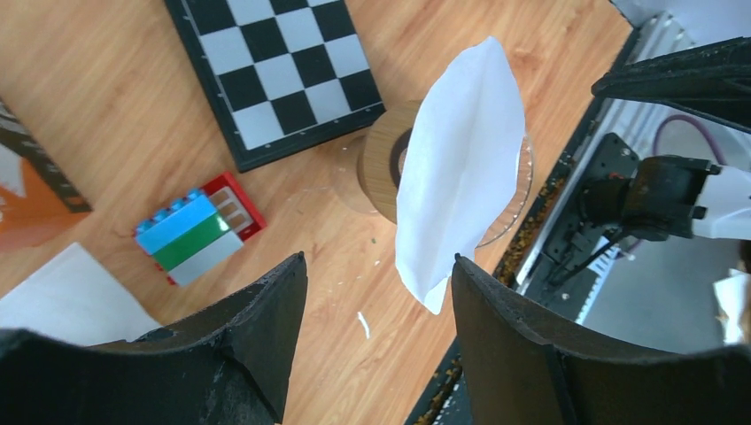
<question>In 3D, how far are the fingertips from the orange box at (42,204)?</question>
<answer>11.1 in</answer>
